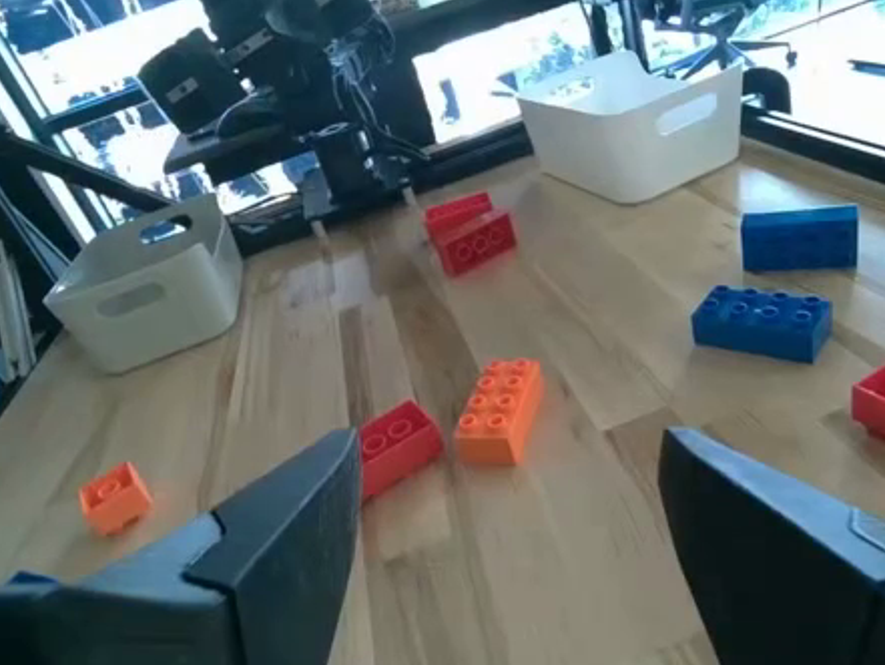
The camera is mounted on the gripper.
Input: I need the width of the blue block located at x=757, y=322. Round it.
Output: Maybe 3 centimetres.
Input: Width across the orange block located at x=494, y=422, please. Round it.
Output: 4 centimetres or so.
Input: Please compare the white bin located at x=633, y=131 and the blue block located at x=757, y=322 and say which is nearer to the camera.
Output: That would be the blue block.
